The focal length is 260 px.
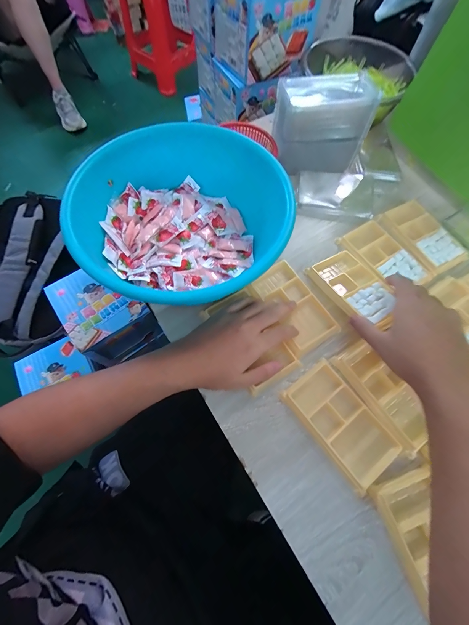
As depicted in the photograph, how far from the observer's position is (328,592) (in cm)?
26.0

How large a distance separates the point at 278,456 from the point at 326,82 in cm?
57.5

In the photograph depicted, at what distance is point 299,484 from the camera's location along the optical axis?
294mm

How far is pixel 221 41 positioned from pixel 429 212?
0.57 m

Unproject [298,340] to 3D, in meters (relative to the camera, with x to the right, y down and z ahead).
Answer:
(0.090, 0.040, 0.368)

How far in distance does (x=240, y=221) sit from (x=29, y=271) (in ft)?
2.19

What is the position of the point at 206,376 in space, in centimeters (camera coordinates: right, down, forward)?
(-3.2, 7.4, 30.0)

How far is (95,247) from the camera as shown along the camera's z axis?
0.34 m

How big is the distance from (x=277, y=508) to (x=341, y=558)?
3.01 inches

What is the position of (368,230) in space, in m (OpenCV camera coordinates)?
(0.221, -0.135, 0.430)

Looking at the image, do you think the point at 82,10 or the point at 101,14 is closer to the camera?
the point at 82,10

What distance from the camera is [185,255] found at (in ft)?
1.27

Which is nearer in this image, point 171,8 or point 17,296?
point 17,296

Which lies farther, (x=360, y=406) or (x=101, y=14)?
(x=101, y=14)

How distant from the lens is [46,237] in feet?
2.40

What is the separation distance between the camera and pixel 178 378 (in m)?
0.30

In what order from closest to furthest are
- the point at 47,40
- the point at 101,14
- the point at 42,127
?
the point at 47,40
the point at 42,127
the point at 101,14

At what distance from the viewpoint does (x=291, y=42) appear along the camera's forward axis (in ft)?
1.76

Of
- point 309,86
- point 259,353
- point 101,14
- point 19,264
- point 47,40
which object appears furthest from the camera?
point 101,14

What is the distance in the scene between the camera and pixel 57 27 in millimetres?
1210

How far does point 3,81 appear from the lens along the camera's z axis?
1317 millimetres

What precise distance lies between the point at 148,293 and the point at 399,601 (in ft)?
1.31

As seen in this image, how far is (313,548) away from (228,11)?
33.99 inches
